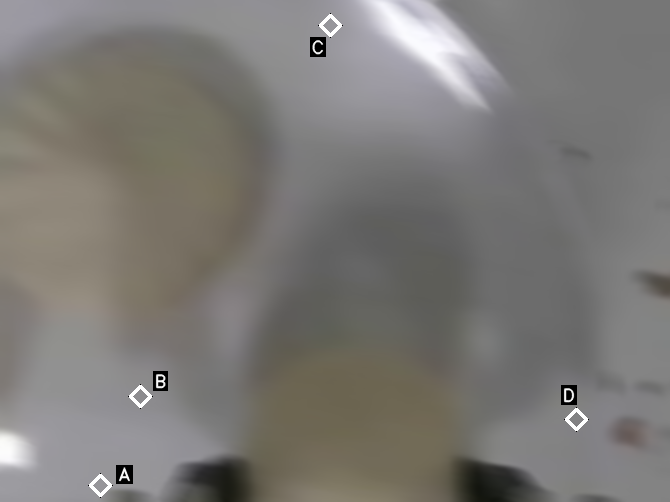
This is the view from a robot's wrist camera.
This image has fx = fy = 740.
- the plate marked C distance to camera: 24 centimetres
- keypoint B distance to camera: 23 centimetres
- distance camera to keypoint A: 23 centimetres
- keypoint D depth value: 26 centimetres
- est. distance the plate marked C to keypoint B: 13 centimetres
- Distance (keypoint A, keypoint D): 16 centimetres
